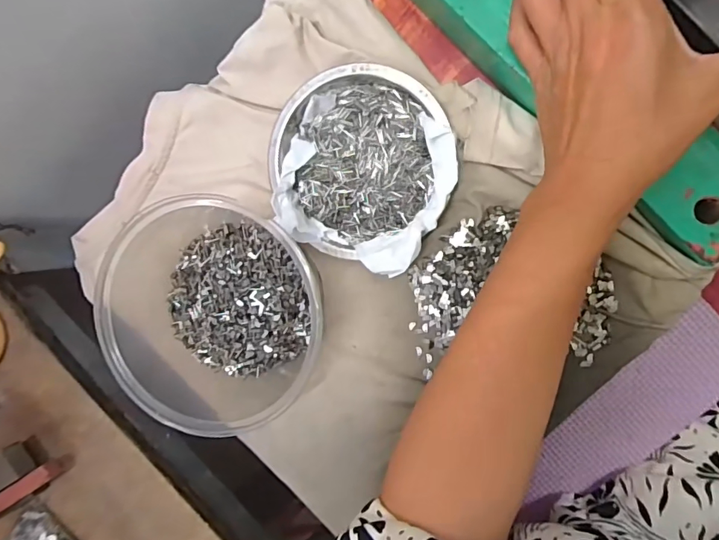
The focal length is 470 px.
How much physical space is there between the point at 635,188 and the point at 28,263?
17.68 inches

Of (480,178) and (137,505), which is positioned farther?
(137,505)

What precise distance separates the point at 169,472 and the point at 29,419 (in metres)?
0.111

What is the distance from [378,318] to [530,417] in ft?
0.428

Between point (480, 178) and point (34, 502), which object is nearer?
point (480, 178)

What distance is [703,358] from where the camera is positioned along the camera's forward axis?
0.297 m

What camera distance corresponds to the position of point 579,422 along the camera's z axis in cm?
31.8

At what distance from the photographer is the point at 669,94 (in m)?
0.190

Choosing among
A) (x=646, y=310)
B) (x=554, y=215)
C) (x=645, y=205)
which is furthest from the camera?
(x=646, y=310)

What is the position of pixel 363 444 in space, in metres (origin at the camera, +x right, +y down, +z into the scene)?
(0.004, 0.128, 0.350)

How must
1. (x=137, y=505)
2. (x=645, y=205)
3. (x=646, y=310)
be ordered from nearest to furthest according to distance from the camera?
(x=645, y=205) → (x=646, y=310) → (x=137, y=505)

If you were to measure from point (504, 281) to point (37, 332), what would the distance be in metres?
0.341

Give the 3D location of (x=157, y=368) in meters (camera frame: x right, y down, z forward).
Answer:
(-0.132, 0.065, 0.322)

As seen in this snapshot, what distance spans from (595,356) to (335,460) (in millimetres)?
200

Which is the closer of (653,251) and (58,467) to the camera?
(653,251)

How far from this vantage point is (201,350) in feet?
1.114

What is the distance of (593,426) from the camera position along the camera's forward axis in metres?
0.316

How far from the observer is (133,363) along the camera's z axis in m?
0.310

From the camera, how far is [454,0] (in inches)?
10.40

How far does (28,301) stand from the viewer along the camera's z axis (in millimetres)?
393

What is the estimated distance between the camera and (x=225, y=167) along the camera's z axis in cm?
35.0

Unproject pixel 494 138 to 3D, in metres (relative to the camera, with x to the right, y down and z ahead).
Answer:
(0.085, -0.083, 0.292)

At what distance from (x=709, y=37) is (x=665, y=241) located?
0.107m
